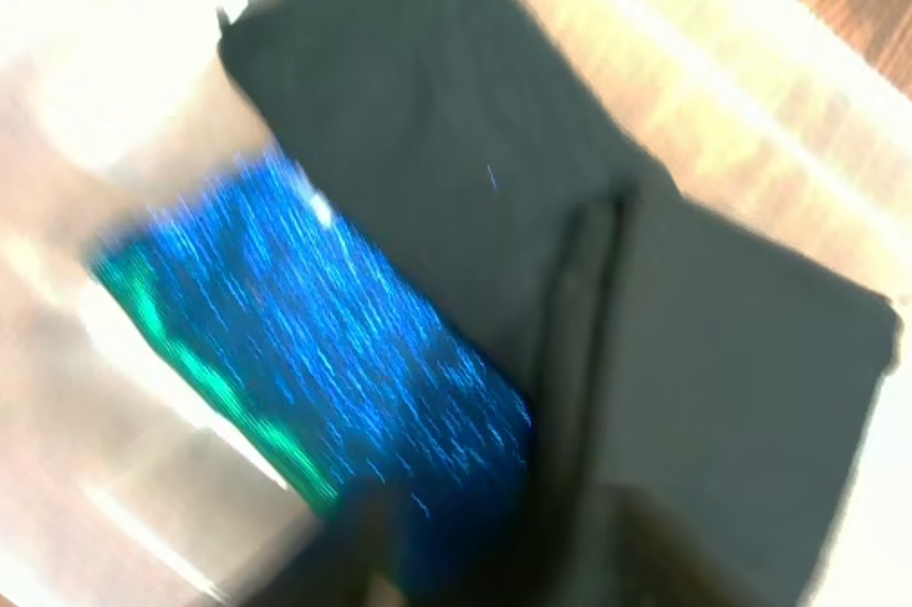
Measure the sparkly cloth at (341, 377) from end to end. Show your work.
Real size ≈ 19.0 cm
Edge pixels: (175, 206), (494, 534)
Apparent size = sqrt((494 - 175)^2 + (534 - 206)^2) = 458 px
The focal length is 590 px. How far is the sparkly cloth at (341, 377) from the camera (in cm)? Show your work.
Depth = focal length * real size / apparent size = 590 * 19.0 / 458 = 24.5 cm
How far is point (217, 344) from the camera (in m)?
0.242
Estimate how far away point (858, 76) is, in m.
0.324
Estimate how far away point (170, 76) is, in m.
0.294
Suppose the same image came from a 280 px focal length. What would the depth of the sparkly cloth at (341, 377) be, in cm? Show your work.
Depth = focal length * real size / apparent size = 280 * 19.0 / 458 = 11.6 cm
